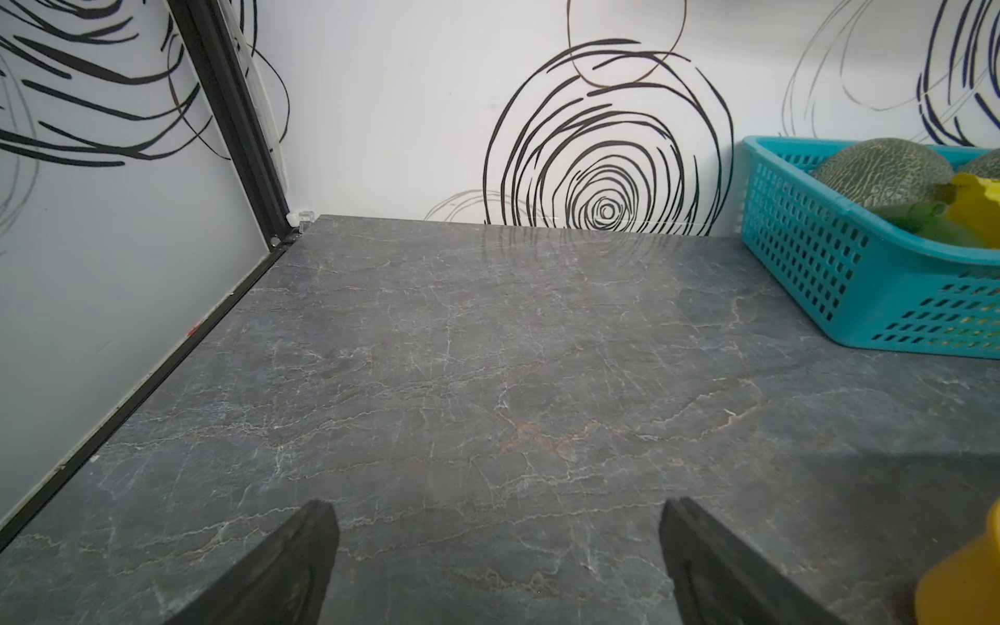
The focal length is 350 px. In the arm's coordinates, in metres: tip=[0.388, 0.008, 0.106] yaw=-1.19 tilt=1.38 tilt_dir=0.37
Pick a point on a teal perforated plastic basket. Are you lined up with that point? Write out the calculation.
Teal perforated plastic basket: pixel (897, 291)
Going straight down, the gripper lands at: (485, 622)
Offset right in the picture ~ 0.292 m
Offset up in the picture ~ 0.162 m
Picture right, in the arm's axes = (cos(yaw), sin(yaw)) = (cos(-1.19), sin(-1.19)) = (0.372, -0.928)
Picture up, in the arm's axes = (-sin(yaw), cos(yaw)) = (0.928, 0.372)
Move = offset right * picture right + offset up * picture up = 0.292 * (0.372, -0.928) + 0.162 * (0.928, 0.372) = (0.259, -0.211) m
Goal = tip + move = (0.388, 0.008) + (0.259, -0.211) = (0.647, -0.203) m
Distance to move = sqrt(0.259**2 + (-0.211)**2) = 0.334 m
Lined up (within 0.02 m)? 0.334 >= 0.02, so no
